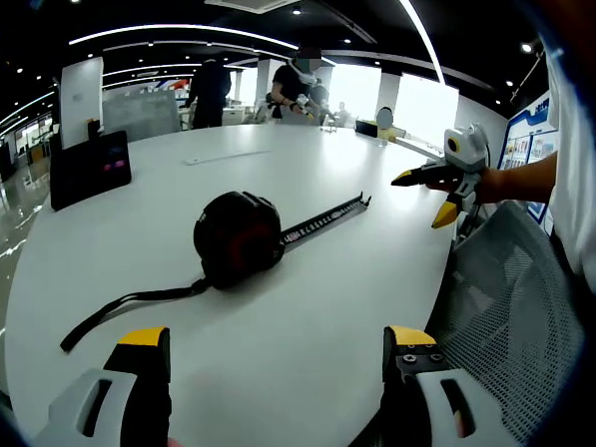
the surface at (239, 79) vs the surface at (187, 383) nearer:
The surface at (187, 383)
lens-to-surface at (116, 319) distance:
0.132m
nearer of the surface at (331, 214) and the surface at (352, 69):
The surface at (331, 214)
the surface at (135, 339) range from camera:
0.070m
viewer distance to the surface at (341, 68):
4.855m
